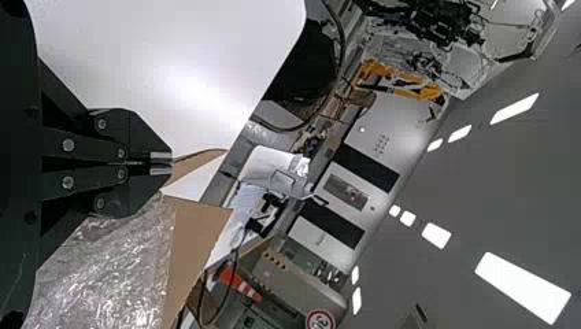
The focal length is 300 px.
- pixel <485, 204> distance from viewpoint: 3.96 m.
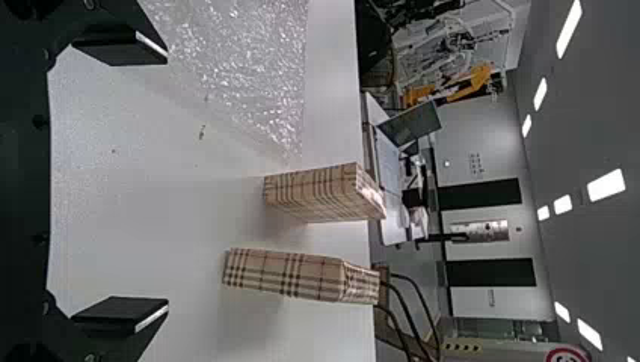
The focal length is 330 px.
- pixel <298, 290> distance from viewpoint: 0.24 m.
